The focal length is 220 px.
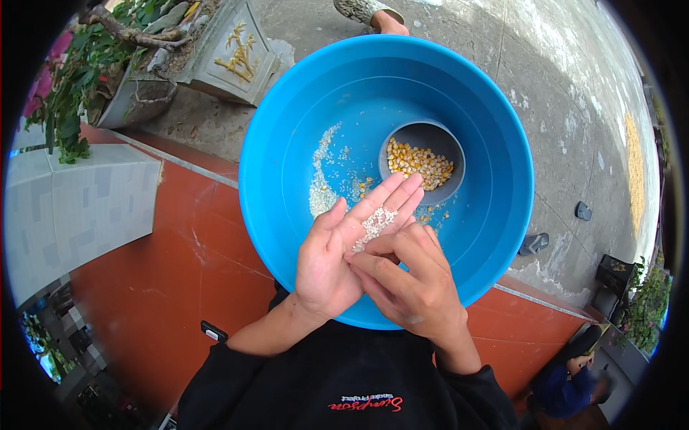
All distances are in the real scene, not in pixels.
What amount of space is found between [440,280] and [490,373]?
0.316 metres

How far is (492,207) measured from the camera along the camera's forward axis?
0.893ft

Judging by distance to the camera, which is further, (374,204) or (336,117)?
(336,117)

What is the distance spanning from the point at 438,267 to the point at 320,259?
112 mm

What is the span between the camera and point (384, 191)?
23.9 cm

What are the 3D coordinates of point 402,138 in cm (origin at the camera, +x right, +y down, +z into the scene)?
(9.5, -12.8, 32.0)

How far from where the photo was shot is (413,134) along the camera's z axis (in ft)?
1.016

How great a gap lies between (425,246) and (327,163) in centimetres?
24.1

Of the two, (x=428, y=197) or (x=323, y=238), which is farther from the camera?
(x=428, y=197)

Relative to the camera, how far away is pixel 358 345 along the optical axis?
0.281 m

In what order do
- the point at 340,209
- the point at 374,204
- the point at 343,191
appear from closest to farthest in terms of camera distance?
the point at 340,209
the point at 374,204
the point at 343,191

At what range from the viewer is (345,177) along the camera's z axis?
0.377 m

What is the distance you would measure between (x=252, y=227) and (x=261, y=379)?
0.202 m

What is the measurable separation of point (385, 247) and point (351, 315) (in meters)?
0.143

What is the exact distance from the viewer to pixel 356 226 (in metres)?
0.239

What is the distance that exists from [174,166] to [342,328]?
646 millimetres

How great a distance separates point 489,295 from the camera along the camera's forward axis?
573 millimetres

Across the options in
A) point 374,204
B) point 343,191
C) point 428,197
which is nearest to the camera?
point 374,204

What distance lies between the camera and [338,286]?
0.233 m

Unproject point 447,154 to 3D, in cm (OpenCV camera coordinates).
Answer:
(16.5, -10.2, 30.6)

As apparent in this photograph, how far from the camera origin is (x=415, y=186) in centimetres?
24.1

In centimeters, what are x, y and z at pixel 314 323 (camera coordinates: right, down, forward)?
(-3.4, 12.8, 25.0)

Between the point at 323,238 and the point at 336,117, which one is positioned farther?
the point at 336,117
